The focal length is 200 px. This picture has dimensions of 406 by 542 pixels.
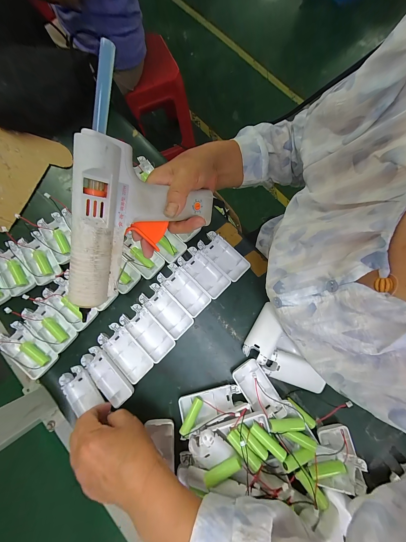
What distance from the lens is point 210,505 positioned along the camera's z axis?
203 mm

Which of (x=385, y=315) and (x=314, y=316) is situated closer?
(x=385, y=315)

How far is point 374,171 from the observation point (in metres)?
0.18

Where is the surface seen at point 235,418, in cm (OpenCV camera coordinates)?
(4.4, 20.5, 28.3)

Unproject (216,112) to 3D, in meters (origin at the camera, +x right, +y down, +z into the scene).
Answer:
(0.086, -1.048, 1.340)

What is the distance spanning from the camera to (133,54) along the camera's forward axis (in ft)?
2.26

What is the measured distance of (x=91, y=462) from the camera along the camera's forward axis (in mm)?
219

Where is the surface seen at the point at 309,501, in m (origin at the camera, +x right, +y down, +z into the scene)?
(0.141, 0.304, 0.269)

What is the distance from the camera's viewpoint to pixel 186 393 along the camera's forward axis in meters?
0.32

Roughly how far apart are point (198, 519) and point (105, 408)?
0.17 meters

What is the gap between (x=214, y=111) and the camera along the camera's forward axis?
133.0cm

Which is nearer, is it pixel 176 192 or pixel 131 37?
pixel 176 192

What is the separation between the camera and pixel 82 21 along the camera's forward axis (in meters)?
0.51

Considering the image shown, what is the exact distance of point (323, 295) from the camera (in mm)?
229

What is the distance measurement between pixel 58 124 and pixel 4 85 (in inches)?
3.06

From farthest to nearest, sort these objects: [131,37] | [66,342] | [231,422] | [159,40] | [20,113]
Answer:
[159,40], [131,37], [20,113], [66,342], [231,422]

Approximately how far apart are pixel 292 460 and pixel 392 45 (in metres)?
0.42

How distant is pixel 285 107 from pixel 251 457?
6.225 ft

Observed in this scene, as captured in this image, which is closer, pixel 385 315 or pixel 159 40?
pixel 385 315

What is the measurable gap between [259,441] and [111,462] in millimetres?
184

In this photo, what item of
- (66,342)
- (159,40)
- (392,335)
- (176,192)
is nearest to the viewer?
(392,335)

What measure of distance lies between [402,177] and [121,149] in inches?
9.56

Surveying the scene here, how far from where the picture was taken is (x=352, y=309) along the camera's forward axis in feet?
0.66
